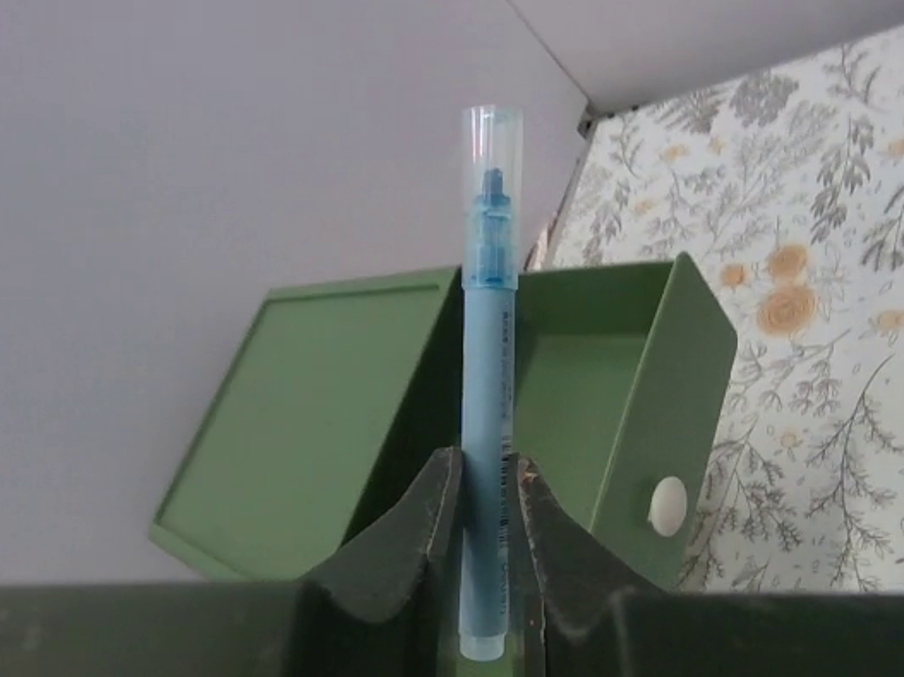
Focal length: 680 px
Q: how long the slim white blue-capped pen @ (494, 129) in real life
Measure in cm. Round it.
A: 12 centimeters
